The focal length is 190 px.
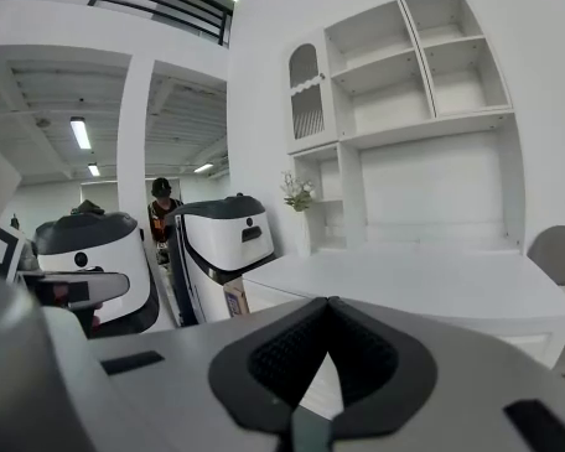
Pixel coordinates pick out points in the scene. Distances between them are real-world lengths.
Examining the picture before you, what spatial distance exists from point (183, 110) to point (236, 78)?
1468mm

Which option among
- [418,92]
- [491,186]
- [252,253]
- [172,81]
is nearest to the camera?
[491,186]

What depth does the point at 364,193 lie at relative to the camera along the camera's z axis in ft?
3.06

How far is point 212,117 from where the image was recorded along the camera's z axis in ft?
9.73

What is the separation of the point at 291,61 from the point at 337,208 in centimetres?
89.5

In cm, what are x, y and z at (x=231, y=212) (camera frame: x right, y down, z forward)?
(-29.6, -7.5, 109.2)

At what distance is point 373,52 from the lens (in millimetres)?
703

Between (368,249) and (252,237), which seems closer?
(368,249)

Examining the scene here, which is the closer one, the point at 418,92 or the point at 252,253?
the point at 418,92

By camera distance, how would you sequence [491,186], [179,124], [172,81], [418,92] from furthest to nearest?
[179,124] > [172,81] > [418,92] > [491,186]

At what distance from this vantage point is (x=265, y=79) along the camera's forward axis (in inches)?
51.63

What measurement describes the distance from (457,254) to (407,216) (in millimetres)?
338

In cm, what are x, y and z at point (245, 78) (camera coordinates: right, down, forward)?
(-41.4, -136.7, 150.4)

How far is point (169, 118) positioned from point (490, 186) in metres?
3.96

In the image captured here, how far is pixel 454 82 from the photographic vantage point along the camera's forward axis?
18.79 inches

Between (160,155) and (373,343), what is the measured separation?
232.17 inches

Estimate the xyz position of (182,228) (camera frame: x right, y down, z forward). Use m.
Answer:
(-0.605, 0.021, 1.126)

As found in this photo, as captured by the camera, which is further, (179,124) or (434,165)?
(179,124)

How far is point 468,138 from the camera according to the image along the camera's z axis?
51.1 cm

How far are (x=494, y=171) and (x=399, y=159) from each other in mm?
464

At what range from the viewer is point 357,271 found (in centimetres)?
59.8

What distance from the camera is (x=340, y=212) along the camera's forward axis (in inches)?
41.80

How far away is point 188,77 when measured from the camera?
1597 mm
